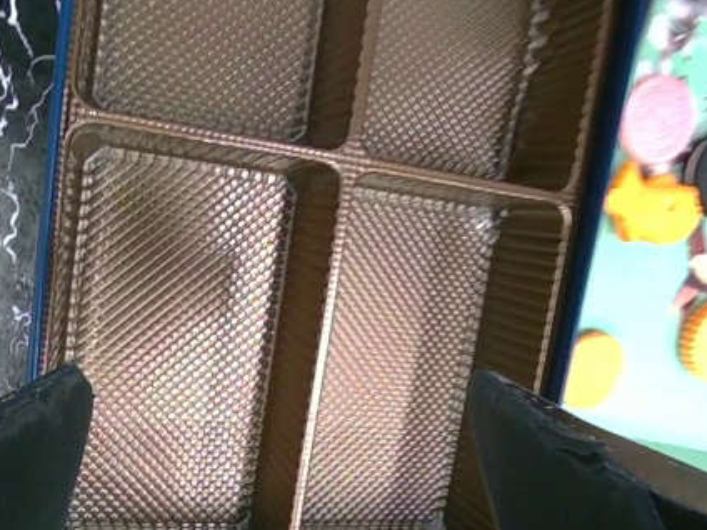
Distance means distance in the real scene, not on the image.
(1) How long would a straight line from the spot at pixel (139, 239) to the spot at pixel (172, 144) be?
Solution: 4.7 centimeters
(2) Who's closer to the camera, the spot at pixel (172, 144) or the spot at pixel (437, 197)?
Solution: The spot at pixel (172, 144)
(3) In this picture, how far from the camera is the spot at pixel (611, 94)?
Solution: 27.4 centimeters
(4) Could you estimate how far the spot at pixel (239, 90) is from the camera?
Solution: 27.1 centimeters
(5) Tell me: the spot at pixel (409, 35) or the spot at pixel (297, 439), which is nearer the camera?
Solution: The spot at pixel (297, 439)
